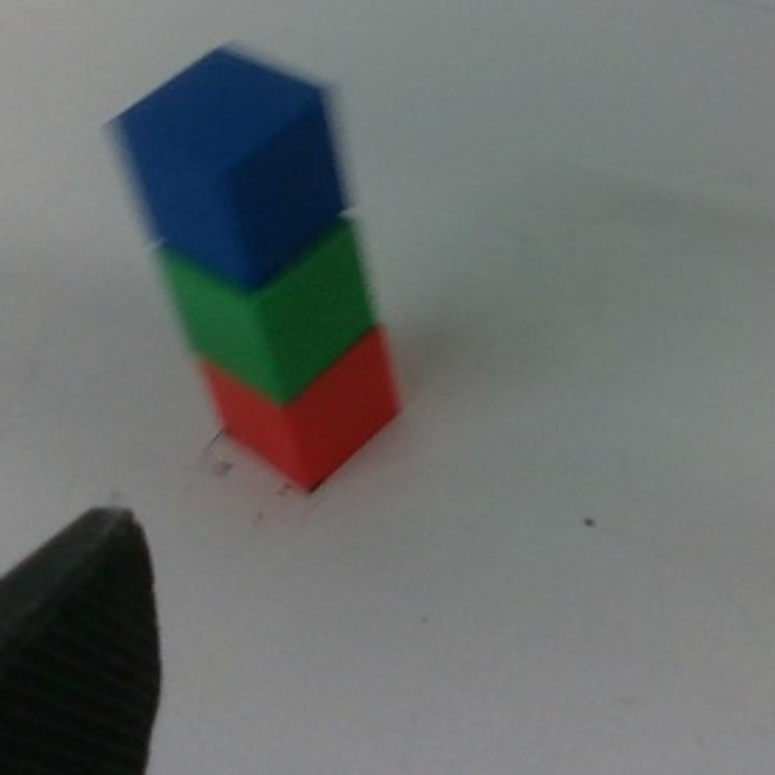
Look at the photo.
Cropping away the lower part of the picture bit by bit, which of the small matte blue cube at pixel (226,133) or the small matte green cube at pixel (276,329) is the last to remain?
the small matte blue cube
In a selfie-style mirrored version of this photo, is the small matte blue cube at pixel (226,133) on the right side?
yes
